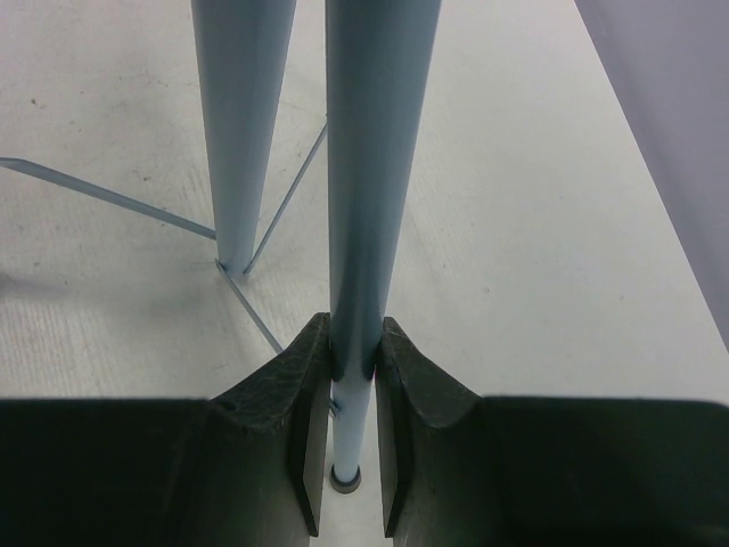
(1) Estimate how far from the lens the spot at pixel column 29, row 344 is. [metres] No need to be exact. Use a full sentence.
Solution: The estimated depth of the spot at pixel column 29, row 344 from the camera is 0.26 metres.
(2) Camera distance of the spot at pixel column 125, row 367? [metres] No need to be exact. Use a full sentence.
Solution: Seen from the camera, the spot at pixel column 125, row 367 lies at a depth of 0.27 metres.
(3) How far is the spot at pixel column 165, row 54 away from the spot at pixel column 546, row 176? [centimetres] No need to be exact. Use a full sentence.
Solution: Taking depth into account, the spot at pixel column 165, row 54 and the spot at pixel column 546, row 176 are 31 centimetres apart.
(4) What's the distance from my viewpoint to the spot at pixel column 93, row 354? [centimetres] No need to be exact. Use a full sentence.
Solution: The spot at pixel column 93, row 354 sits 26 centimetres from the camera.
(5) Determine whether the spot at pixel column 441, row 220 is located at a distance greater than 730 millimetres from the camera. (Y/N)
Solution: N
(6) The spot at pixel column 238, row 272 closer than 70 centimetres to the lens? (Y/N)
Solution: Y
